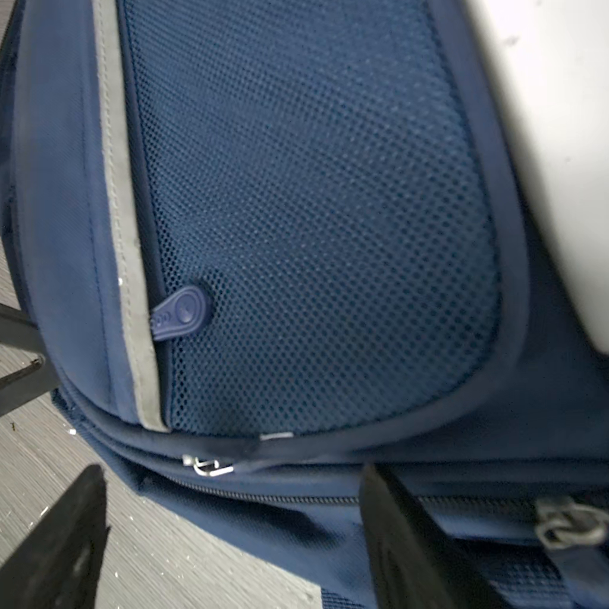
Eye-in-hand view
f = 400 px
Only counting the approach direction, the backpack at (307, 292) is forward of the fingertip plane by 2cm.
The lateral shift required before the jaws line up with the silver zip slider at (208, 468) is 1cm to the left.
The backpack lies to the gripper's right.
The silver zip slider at (208, 468) appears at a camera distance of 12cm.
To point right at the backpack, the image-frame shift for the gripper is up.
